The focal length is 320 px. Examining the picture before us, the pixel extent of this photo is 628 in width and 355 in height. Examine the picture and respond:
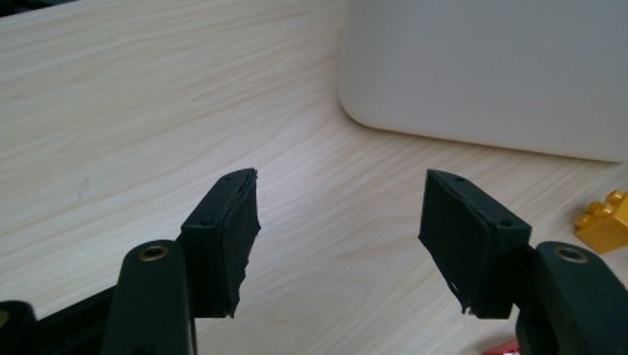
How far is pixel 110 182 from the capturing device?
215 millimetres

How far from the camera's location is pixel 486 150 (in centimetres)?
24.9

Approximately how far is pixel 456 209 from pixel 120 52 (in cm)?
30.8

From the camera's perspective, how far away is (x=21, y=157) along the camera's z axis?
22.1 centimetres

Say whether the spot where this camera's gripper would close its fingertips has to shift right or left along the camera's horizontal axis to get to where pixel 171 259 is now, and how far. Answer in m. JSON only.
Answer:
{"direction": "left", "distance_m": 0.040}

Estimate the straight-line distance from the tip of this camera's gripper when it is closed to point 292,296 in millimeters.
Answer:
97

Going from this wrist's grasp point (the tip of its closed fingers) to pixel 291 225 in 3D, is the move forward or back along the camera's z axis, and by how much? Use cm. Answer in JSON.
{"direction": "forward", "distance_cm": 9.4}

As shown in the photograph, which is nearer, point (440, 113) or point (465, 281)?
point (465, 281)

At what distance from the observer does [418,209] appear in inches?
8.62

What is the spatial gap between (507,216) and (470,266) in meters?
0.01

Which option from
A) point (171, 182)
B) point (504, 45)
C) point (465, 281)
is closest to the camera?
point (465, 281)

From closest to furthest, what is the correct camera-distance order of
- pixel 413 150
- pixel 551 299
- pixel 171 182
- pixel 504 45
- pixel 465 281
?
1. pixel 551 299
2. pixel 465 281
3. pixel 504 45
4. pixel 171 182
5. pixel 413 150

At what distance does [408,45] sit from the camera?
0.624ft

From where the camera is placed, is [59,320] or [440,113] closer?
[59,320]

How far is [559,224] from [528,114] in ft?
0.26

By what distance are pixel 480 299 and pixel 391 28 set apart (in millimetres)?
160

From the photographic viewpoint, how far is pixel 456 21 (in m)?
0.18

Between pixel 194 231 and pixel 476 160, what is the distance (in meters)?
0.23

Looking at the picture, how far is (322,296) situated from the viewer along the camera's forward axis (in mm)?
187

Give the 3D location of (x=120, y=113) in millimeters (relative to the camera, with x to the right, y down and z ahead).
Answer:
(-148, -50, 245)

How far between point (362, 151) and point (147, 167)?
0.503ft

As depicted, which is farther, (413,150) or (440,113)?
(413,150)

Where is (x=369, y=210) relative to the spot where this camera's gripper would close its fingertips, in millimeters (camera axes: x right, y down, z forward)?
(28, 15, 103)

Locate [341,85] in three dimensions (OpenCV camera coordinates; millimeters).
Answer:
(20, -68, 235)

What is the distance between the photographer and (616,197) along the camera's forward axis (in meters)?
0.20

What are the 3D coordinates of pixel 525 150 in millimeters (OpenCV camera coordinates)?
(159, -21, 241)

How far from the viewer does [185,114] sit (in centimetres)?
24.9
